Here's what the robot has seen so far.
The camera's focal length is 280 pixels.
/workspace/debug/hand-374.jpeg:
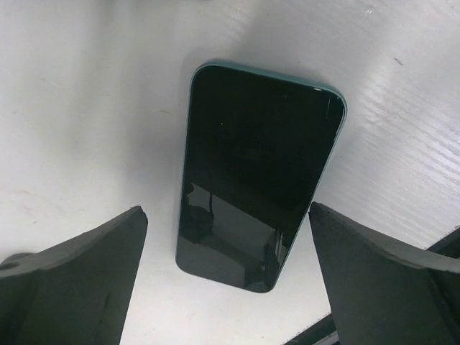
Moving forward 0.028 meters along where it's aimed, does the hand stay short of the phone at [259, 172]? No.
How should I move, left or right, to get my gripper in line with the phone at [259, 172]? Right.
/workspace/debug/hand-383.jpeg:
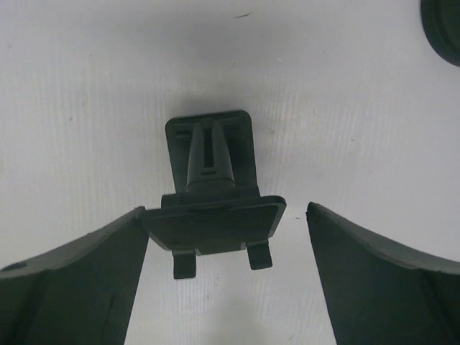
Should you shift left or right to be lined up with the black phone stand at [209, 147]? Left.
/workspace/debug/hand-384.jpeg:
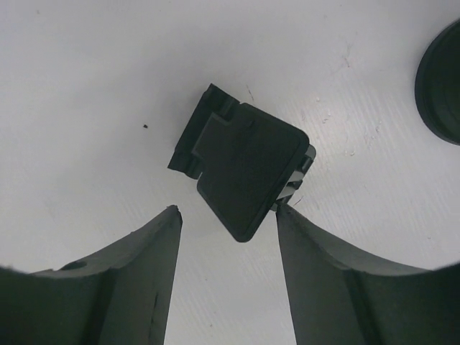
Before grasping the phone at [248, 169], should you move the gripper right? Yes.
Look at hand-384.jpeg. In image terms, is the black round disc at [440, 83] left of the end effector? No.
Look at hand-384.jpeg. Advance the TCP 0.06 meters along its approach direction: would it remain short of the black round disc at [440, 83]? Yes.
